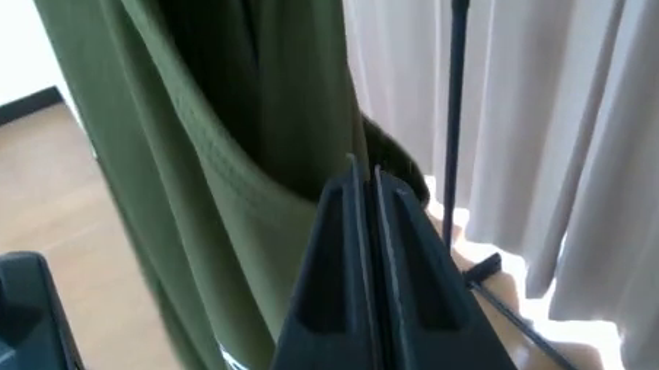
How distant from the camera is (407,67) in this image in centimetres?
105.3

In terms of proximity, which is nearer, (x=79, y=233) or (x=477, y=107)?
(x=477, y=107)

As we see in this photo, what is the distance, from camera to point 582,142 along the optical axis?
2.599 feet

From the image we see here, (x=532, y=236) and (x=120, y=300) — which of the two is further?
(x=120, y=300)

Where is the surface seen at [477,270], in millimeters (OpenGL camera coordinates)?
(373, -216, -1193)

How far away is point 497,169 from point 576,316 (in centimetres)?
37.7

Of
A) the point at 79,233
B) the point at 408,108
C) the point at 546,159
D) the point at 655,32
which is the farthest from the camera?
the point at 79,233

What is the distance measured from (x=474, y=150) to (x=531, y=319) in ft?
1.375

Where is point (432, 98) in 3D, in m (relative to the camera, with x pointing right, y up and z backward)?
(0.223, 0.187, -1.045)

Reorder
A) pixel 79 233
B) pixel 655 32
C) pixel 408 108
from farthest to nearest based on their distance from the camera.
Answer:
pixel 79 233, pixel 408 108, pixel 655 32

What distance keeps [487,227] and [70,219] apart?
1.504 meters

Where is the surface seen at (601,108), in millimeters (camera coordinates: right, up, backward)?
(421, 118, -740)

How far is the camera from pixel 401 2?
953mm

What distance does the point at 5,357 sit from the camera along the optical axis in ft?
1.207

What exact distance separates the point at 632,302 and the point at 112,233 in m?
1.552

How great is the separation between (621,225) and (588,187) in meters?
0.095

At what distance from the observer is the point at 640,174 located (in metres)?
0.757

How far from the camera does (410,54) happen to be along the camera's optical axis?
3.345 feet

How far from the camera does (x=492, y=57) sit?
2.830 ft

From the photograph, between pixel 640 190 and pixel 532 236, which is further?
pixel 532 236

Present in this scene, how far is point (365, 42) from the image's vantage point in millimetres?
1139

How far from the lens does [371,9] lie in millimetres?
1052

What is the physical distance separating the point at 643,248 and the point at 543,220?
182 mm
